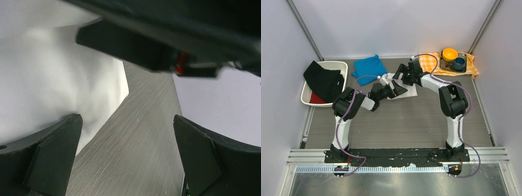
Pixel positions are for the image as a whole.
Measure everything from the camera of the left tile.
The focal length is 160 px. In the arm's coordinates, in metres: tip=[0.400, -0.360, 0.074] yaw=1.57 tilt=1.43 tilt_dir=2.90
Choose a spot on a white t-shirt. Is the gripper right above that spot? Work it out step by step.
White t-shirt: at (57, 81)
Going straight down, the gripper lands at: (81, 126)
Offset right in the image ≈ -0.040 m
Offset up in the image ≈ 0.037 m
Image right, in the arm's axes = (cos(yaw), sin(yaw)) = (cos(1.57), sin(1.57)) = (0.001, 1.000)
Image up, in the arm's axes = (-sin(yaw), cos(yaw)) = (-1.000, 0.001)
Move = offset right × image right + offset up × image up = -0.040 × (0.001, 1.000) + 0.037 × (-1.000, 0.001) = (-0.037, -0.040) m
Goal = tip + move = (0.400, -0.360) + (-0.037, -0.040) = (0.363, -0.400) m
Distance to move = √((-0.037)² + (-0.040)²) = 0.054 m
Lined up (within 0.02 m)? 0.054 ≥ 0.02, so no
